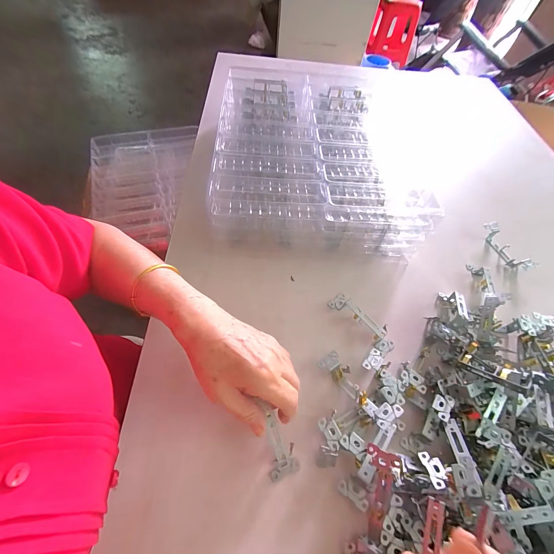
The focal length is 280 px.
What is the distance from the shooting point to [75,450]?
0.204 metres

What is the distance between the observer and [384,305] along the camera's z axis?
0.434 meters

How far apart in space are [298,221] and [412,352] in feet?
0.820

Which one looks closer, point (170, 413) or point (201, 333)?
point (201, 333)

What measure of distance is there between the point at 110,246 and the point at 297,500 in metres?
0.352

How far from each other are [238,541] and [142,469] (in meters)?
0.122

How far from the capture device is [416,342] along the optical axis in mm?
405

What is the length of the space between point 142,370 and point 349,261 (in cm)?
34.2

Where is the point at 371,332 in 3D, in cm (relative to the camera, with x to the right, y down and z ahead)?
(13.6, 7.9, 39.8)

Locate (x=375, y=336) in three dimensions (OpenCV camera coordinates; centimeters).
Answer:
(14.0, 8.4, 39.3)

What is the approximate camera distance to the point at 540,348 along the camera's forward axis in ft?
1.269

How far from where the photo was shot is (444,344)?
0.402m

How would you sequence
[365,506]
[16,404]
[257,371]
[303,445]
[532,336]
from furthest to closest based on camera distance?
[532,336]
[303,445]
[365,506]
[257,371]
[16,404]

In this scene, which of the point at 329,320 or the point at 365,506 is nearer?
the point at 365,506

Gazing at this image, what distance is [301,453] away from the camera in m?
0.317

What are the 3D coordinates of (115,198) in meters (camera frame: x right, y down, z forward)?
(-0.453, -0.222, 0.782)

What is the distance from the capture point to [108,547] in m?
0.262

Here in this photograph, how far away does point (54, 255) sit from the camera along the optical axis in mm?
275

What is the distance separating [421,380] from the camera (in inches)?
13.75

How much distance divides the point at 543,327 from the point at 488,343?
0.388 feet

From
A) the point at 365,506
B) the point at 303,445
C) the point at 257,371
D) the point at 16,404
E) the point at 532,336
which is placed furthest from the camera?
the point at 532,336

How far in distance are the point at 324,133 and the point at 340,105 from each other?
0.108 meters

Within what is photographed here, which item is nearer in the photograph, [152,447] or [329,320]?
[152,447]
